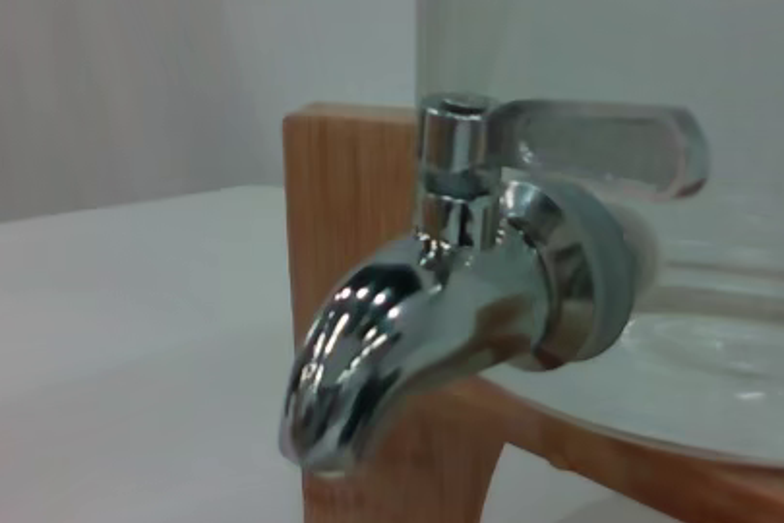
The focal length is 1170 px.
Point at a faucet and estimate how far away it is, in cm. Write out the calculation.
Position in the image: (517, 268)
Opposite edges: (395, 240), (606, 346)
Span in pixels = sqrt((606 - 395)^2 + (346 - 240)^2) = 236 px
Actual span ≈ 4.2 cm
Distance = focal length * actual span / span in pixels = 1170 * 4.2 / 236 = 20.8 cm
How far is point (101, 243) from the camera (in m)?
0.618
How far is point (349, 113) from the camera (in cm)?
28.0
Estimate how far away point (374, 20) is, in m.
0.622
